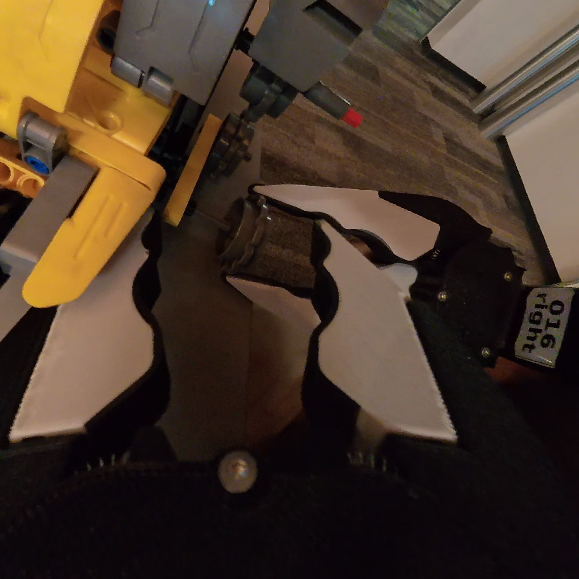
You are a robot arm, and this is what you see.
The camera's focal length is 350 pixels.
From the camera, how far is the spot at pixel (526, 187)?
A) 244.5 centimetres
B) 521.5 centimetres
A
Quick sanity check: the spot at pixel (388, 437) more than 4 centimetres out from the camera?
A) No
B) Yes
B
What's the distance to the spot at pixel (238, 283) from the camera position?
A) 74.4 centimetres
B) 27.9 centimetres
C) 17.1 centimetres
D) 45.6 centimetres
C
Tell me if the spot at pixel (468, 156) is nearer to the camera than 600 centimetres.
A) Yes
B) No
A
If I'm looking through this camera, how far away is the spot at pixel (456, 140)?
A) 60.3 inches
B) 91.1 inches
B
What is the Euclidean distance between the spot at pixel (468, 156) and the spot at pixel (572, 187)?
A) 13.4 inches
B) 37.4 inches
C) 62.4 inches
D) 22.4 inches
D
